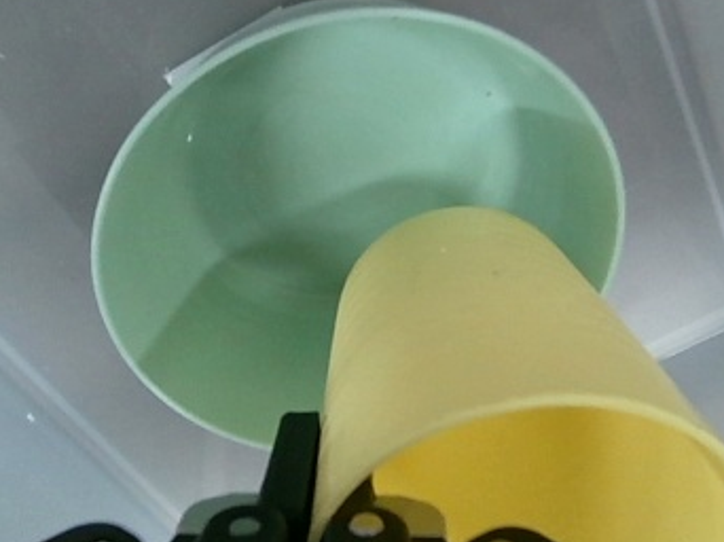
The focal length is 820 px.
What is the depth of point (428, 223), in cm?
18.8
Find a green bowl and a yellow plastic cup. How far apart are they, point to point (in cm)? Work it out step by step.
Green bowl: at (344, 119), depth: about 22.0 cm
Yellow plastic cup: at (494, 396), depth: about 11.6 cm
Gap across the image: about 5.0 cm
Depth gap = 22.0 - 11.6 = 10.4 cm
Straight-line distance = sqrt(gap across the image^2 + depth gap^2) = sqrt(5.0^2 + 10.4^2) = 11.5 cm
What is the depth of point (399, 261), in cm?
17.5
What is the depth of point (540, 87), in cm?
18.9
